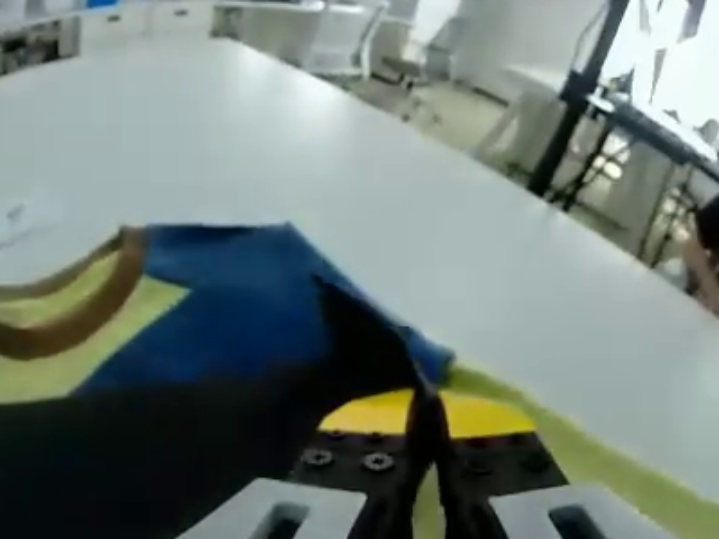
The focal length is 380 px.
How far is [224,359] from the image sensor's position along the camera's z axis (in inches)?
6.80

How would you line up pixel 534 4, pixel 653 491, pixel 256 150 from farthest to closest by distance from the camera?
pixel 534 4
pixel 256 150
pixel 653 491

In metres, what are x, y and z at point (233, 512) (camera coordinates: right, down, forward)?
(-0.025, 0.045, 0.058)

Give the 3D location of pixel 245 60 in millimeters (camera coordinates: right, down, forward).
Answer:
(-226, -375, 613)

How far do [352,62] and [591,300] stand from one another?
2.295 meters

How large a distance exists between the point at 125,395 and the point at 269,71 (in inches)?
23.12

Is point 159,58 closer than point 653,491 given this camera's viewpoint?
No

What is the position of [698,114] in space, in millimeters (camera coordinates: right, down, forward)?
(3258, -1463, 2398)

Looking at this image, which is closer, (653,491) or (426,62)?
(653,491)

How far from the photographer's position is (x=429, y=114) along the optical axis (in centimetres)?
307.2

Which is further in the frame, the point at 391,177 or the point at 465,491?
the point at 391,177

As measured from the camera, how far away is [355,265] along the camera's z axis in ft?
0.827

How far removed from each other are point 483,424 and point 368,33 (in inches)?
95.76

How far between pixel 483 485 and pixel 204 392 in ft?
0.435

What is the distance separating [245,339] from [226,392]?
0.104 feet

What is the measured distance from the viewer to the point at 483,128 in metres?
3.115

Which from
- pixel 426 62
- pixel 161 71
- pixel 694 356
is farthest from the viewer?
pixel 426 62

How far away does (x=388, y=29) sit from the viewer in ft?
9.343

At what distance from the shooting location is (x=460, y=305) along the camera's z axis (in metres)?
0.241

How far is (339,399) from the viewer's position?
0.168 metres

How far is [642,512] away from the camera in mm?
130

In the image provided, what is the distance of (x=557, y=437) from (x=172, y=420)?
188mm

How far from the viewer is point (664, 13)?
2.698 ft
